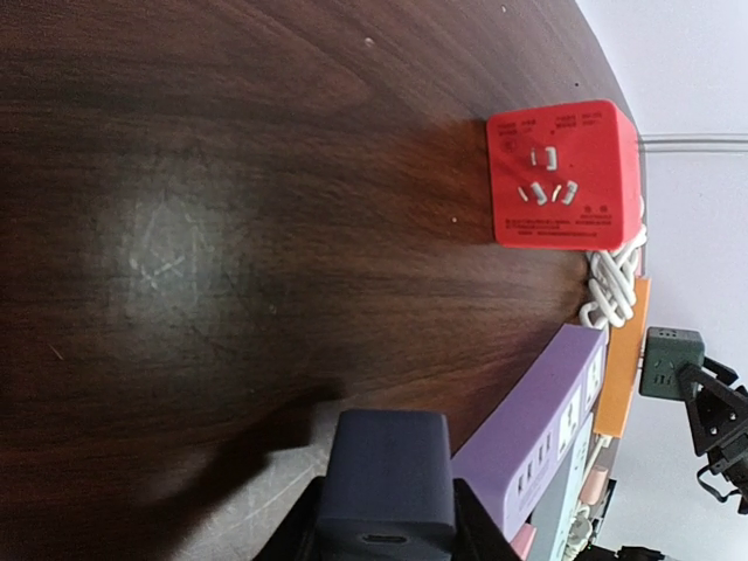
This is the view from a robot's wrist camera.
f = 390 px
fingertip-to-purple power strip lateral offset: 5 centimeters right.
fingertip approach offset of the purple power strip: 5 centimeters.
